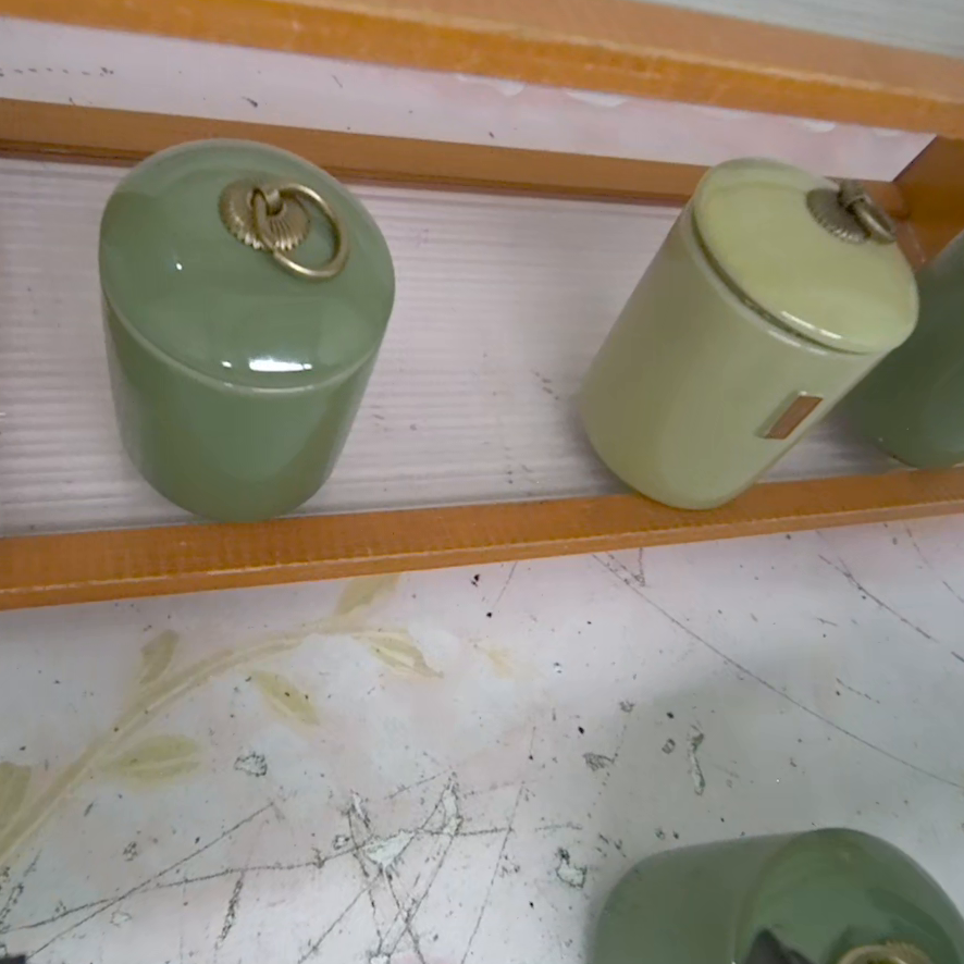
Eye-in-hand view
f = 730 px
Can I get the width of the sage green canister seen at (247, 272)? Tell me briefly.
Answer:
Roughly 7 cm.
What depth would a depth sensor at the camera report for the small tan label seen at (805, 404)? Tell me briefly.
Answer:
Roughly 23 cm from the viewpoint.
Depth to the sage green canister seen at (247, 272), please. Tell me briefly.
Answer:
17 cm.
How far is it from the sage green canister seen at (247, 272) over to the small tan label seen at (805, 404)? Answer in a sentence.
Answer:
It comes to 18 cm.
